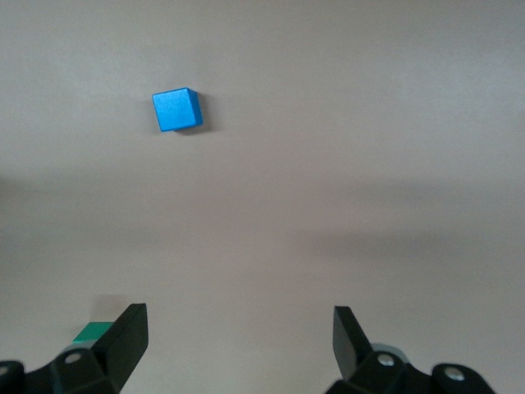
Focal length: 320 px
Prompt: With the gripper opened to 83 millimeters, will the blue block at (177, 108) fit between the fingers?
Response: yes

